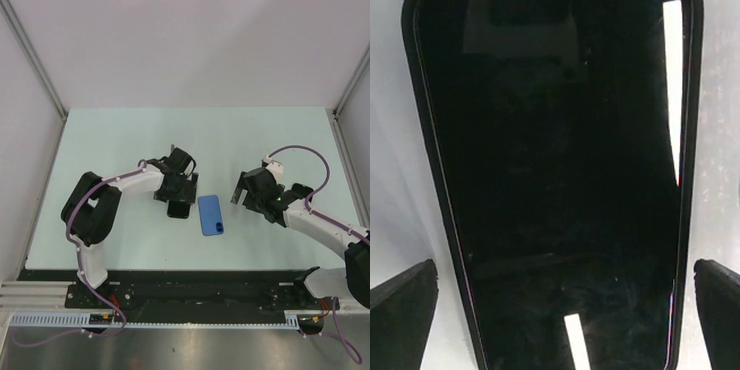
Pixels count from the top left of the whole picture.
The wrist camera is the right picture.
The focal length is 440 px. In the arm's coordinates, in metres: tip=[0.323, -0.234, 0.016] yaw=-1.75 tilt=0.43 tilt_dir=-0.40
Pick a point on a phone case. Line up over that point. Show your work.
Phone case: pixel (411, 35)
Where the gripper would land: (564, 271)
Gap right in the picture ≈ -0.038 m
Gap up in the picture ≈ 0.074 m
Picture right, in the arm's axes = (cos(yaw), sin(yaw)) = (cos(-1.75), sin(-1.75)) = (-0.178, -0.984)
Picture up, in the arm's axes = (-sin(yaw), cos(yaw)) = (0.984, -0.178)
Move = gap right × picture right + gap up × picture up = -0.038 × (-0.178, -0.984) + 0.074 × (0.984, -0.178) = (0.080, 0.024) m
Goal = tip + move = (0.323, -0.234) + (0.080, 0.024) = (0.403, -0.210) m
Length of the move = √(0.080² + 0.024²) = 0.084 m
Lined up before moving (within 0.02 m)? 0.084 ≥ 0.02, so no
